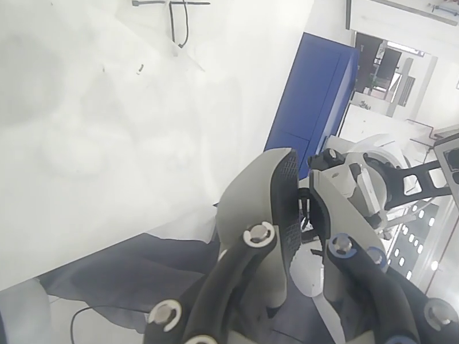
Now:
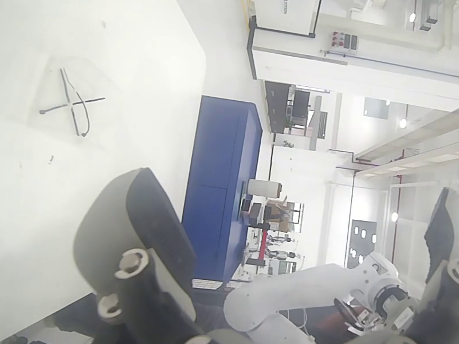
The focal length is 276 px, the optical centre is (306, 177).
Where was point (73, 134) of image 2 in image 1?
[168, 42]
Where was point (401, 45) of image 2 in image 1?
out of view
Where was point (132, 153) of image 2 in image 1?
[226, 81]
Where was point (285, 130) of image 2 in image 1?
[365, 89]
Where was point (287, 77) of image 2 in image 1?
[383, 31]
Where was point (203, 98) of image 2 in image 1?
[305, 35]
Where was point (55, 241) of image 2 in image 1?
[134, 166]
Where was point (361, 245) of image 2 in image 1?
[416, 225]
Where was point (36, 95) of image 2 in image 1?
out of view
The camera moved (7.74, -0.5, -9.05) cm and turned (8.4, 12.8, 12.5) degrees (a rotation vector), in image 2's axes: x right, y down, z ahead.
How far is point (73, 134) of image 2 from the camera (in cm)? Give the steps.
In image 1: (168, 42)
Lens distortion: too large to triangulate
Estimated depth ≈ 35.9 cm
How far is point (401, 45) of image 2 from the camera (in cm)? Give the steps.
In image 1: out of view, so can't triangulate
Estimated depth ≈ 460.1 cm
